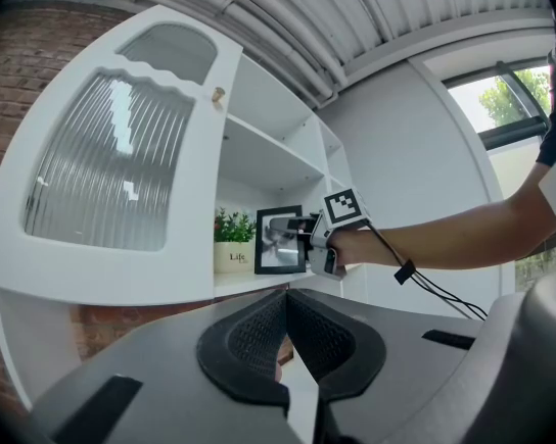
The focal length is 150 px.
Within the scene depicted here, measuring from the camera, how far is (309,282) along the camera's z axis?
0.54 m

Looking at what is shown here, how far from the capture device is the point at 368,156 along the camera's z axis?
95.2 cm

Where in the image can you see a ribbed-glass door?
[116, 158]

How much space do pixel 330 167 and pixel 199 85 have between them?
0.76 meters

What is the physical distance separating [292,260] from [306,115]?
626 mm

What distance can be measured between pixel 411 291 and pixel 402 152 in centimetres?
86.3

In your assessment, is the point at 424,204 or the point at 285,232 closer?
the point at 285,232

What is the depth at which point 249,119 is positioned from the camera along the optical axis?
59.1 centimetres

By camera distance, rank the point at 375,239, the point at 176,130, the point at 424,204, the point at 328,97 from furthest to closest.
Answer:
the point at 328,97
the point at 424,204
the point at 375,239
the point at 176,130

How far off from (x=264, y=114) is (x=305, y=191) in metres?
0.38

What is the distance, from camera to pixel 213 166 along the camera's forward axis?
211 mm

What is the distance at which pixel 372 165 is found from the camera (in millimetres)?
927

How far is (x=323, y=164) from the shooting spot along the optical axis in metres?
0.54

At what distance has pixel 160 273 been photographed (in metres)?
0.15

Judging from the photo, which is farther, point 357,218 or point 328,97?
point 328,97

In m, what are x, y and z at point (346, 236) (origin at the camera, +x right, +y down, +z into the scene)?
(0.121, 0.026, 0.259)

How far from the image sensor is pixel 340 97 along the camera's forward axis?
113.6cm

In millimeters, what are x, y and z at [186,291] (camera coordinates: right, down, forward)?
(-110, 85, 164)

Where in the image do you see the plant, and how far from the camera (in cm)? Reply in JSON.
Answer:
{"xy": [234, 240], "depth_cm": 42.0}
